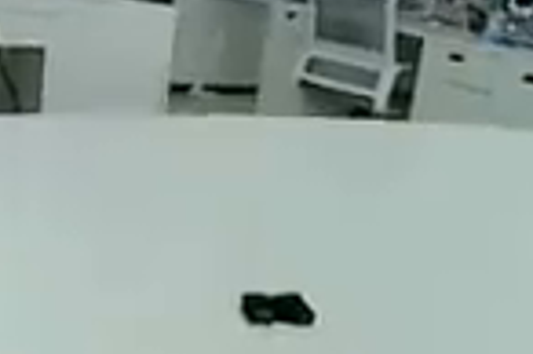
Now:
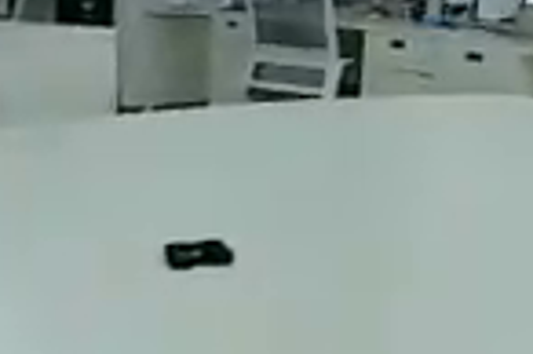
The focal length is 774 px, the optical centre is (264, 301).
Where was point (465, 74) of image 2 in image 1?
[519, 96]
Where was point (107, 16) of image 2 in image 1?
out of view
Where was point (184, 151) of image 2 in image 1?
[238, 167]
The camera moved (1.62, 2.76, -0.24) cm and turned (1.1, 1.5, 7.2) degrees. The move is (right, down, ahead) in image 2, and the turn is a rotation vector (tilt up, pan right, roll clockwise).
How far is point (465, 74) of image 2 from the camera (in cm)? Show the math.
Same point in image 1: (519, 96)
Lens distortion: too large to triangulate
Depth ~ 285.8 cm
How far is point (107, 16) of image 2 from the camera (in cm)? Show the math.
Same point in image 1: out of view, so can't triangulate
Depth ~ 451.0 cm
